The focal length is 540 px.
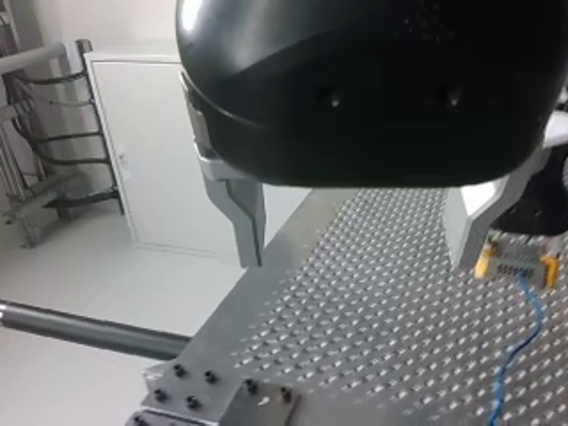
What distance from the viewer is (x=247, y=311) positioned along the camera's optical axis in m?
0.55

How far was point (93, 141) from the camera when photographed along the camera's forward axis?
221.9 cm

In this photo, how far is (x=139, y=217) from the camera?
2023 mm

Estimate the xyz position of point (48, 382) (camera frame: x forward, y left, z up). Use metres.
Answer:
(1.510, 0.642, -0.465)

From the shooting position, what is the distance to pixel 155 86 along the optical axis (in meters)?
1.73

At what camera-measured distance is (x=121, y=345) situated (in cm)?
57.8

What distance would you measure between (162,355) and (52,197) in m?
1.87

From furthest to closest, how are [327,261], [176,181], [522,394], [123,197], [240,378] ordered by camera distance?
[123,197]
[176,181]
[327,261]
[240,378]
[522,394]

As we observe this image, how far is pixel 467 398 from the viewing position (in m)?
0.42

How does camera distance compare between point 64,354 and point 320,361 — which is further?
point 64,354

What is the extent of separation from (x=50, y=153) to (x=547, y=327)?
213.0 cm

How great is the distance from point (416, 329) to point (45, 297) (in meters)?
1.64

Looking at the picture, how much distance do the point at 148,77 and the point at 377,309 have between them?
139.5cm

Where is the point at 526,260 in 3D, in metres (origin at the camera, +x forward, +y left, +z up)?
(0.434, -0.200, -0.039)

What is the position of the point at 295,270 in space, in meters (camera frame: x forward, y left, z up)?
(0.609, -0.013, -0.065)

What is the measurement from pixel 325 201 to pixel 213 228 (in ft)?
3.90

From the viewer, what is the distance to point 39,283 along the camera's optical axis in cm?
193.7

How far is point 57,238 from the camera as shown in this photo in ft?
7.27

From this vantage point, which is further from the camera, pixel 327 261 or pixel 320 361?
pixel 327 261

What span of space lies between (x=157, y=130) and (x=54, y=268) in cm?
66.2

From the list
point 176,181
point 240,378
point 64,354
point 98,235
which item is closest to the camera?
point 240,378

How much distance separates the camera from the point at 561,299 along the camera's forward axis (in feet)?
1.72

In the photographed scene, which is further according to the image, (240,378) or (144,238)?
(144,238)
